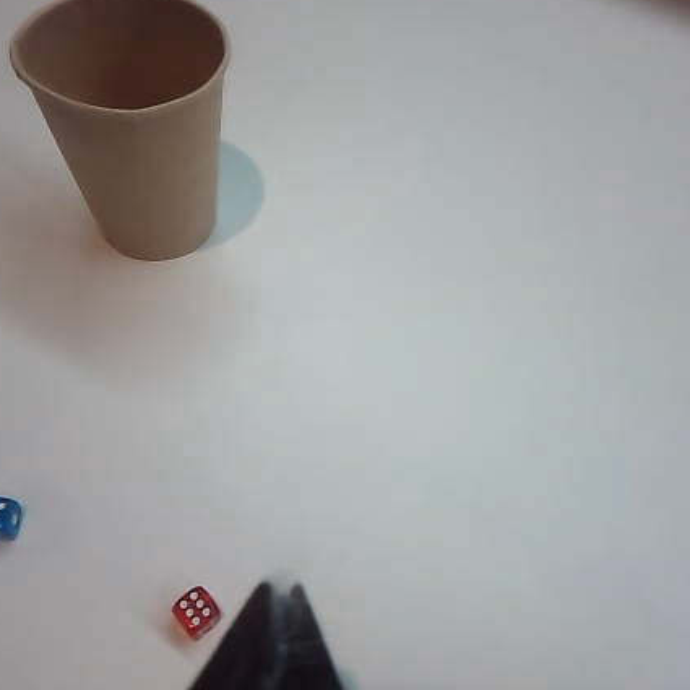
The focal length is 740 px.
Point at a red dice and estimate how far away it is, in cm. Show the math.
Pixel: (197, 611)
Opposite edges: (182, 593), (210, 631)
Apparent span = sqrt((210 - 182)^2 + (631 - 593)^2) = 47 px
Real span: about 1.5 cm
Depth = focal length * real span / apparent span = 740 * 1.5 / 47 = 23.6 cm
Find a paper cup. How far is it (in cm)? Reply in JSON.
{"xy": [133, 120], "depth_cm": 25.4}
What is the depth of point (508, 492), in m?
0.278
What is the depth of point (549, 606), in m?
0.255
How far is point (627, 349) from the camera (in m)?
0.320
